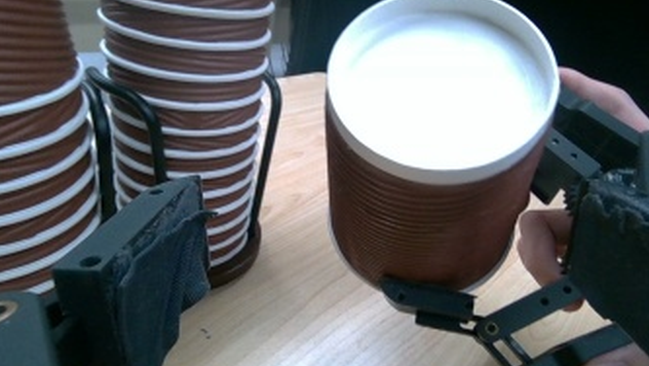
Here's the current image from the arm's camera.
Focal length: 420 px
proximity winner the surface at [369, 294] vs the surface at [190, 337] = The surface at [190, 337]
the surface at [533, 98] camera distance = 11.5 centimetres
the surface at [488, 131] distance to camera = 11.4 centimetres
